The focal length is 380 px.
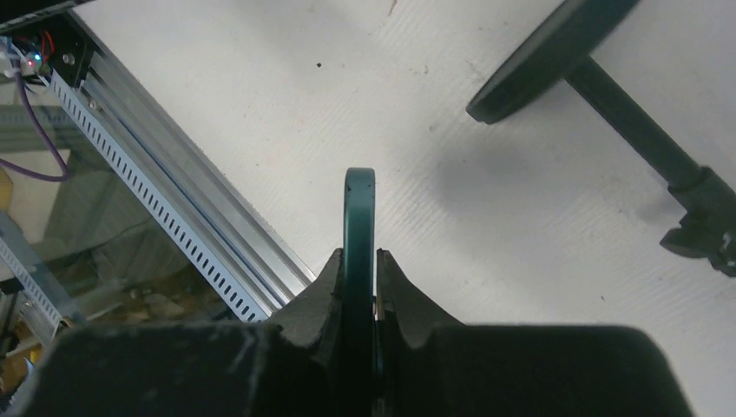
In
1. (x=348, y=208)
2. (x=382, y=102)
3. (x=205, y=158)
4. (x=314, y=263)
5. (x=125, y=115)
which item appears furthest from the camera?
(x=125, y=115)

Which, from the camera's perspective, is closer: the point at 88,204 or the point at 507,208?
the point at 507,208

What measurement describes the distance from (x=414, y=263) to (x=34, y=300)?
72.2 centimetres

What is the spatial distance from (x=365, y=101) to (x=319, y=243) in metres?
0.142

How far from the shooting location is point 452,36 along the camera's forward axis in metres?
0.275

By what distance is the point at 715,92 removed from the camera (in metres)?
0.222

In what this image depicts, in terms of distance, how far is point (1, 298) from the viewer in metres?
0.649

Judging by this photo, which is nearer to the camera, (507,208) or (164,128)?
(507,208)

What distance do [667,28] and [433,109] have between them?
0.150 metres

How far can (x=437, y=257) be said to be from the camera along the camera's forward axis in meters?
0.320

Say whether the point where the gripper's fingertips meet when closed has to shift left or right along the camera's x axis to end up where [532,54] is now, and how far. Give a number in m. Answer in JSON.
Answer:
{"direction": "right", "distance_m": 0.072}

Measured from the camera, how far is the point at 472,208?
0.298 metres

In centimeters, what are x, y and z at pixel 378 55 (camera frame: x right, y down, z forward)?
(0.8, -12.6, 30.1)

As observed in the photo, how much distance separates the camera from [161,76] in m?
0.405

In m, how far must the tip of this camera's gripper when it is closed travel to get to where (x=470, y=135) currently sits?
0.175

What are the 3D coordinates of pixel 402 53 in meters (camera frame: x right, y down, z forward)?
(0.026, -0.124, 0.293)

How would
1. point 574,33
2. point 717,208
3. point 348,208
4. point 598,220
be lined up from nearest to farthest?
point 348,208, point 574,33, point 717,208, point 598,220

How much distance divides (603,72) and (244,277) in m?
0.381

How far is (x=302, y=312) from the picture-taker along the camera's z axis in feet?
0.274

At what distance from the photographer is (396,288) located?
0.322ft

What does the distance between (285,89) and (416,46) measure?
12.7 centimetres

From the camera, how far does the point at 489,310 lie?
1.021ft

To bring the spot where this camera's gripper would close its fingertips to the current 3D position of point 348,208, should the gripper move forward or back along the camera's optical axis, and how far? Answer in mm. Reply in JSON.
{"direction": "back", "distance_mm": 56}

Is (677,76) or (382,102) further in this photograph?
(382,102)

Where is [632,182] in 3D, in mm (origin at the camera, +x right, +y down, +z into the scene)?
(177, -19, 249)

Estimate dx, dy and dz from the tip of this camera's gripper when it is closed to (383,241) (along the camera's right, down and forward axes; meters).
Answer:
(0.014, 0.009, 0.189)

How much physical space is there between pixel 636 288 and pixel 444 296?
14.0 cm
